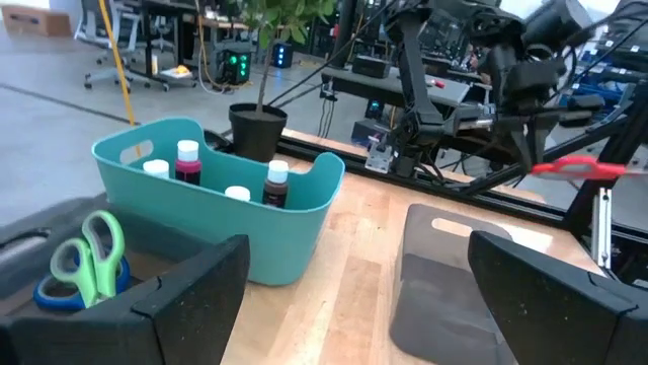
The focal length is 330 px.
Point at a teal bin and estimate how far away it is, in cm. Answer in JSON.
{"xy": [219, 207], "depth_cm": 32.6}
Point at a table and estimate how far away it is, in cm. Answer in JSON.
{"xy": [344, 274], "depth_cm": 42.8}
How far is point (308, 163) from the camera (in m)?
0.725
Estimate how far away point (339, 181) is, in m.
0.391
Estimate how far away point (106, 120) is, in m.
2.802
